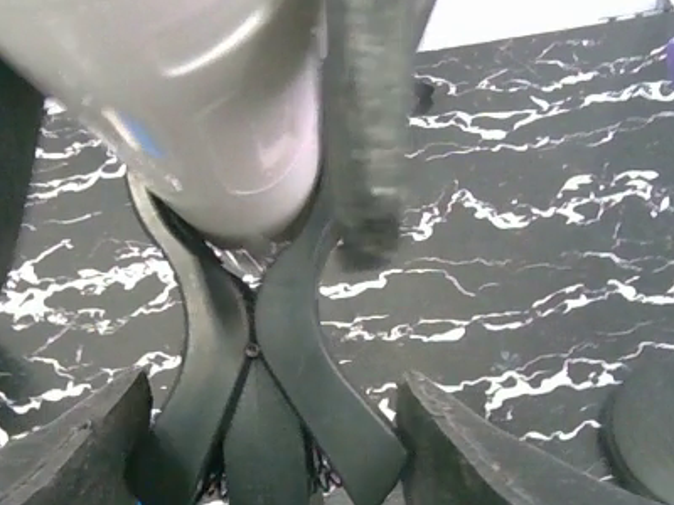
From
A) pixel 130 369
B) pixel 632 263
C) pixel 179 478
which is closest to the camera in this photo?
pixel 179 478

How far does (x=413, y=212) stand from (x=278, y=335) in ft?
1.530

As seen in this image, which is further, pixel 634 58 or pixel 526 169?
pixel 634 58

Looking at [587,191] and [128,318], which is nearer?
[128,318]

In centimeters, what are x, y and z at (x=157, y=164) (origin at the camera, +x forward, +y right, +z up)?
(8.1, -2.2, 1.1)

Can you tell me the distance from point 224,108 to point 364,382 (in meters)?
0.422

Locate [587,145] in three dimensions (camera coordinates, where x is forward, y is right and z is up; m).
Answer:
(0.619, 0.222, 0.095)

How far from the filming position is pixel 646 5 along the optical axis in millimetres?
787

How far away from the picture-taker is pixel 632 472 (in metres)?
0.413

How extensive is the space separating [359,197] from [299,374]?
0.072 meters

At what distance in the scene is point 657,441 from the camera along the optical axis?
42.2 cm

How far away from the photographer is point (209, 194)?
0.093 m

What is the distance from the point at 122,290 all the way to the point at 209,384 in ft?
1.459

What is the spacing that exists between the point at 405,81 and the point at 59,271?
0.558 m

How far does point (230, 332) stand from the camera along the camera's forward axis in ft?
0.395

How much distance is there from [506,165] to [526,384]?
219mm

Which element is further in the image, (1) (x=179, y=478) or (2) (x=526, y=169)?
(2) (x=526, y=169)

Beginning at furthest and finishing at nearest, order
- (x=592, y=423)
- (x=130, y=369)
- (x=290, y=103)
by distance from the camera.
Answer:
(x=130, y=369), (x=592, y=423), (x=290, y=103)

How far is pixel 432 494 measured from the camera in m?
0.122

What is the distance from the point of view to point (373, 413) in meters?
0.118

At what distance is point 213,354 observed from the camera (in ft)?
0.394

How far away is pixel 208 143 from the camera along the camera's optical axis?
0.075m

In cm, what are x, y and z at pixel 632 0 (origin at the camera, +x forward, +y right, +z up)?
(78.6, 32.8, 28.0)
